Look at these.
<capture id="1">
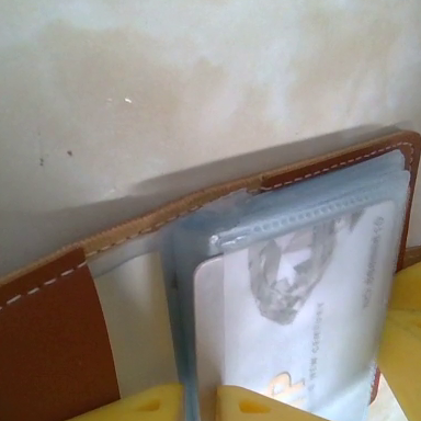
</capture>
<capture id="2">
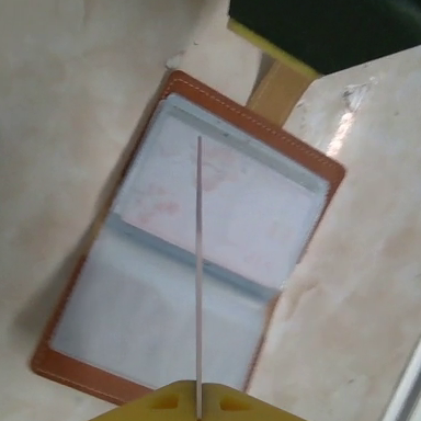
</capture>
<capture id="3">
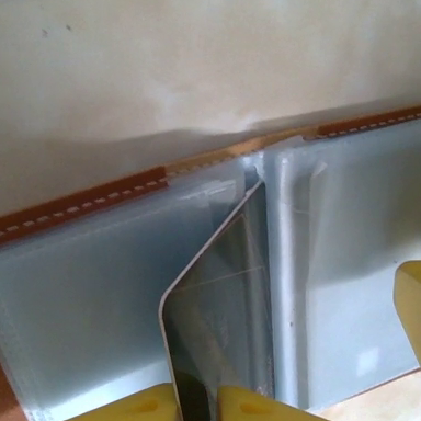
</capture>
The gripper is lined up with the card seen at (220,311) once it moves 0.4 centimeters to the right and 1.8 centimeters up.
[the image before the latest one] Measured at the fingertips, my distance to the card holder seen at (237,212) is 13.2 centimeters.
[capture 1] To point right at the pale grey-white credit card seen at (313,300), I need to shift 2.5 centimeters to the right and 2.0 centimeters up.
